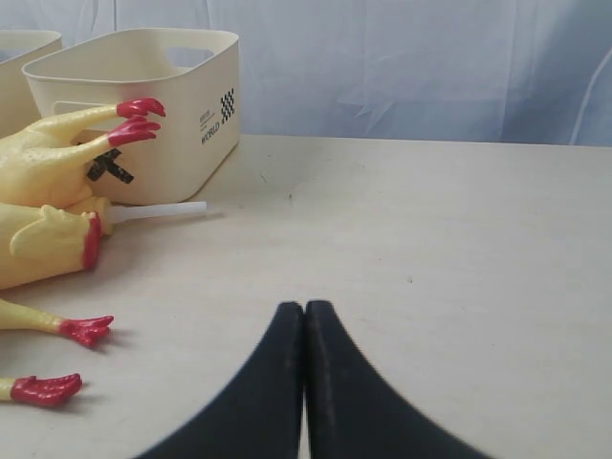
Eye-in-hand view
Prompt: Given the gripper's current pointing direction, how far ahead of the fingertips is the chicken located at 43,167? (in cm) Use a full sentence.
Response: Along where the gripper points, the separation between its tips and the chicken located at 43,167 is 30.0 centimetres.

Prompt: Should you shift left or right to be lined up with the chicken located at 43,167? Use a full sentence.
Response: Relative to my fingers, the chicken located at 43,167 is on my left.

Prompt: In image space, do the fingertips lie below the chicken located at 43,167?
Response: Yes.

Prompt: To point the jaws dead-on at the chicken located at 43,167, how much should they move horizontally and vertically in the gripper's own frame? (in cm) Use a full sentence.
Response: In the gripper frame, pointing the fingers straight at the chicken located at 43,167 calls for a shift of 22.2 centimetres left and 3.8 centimetres down.

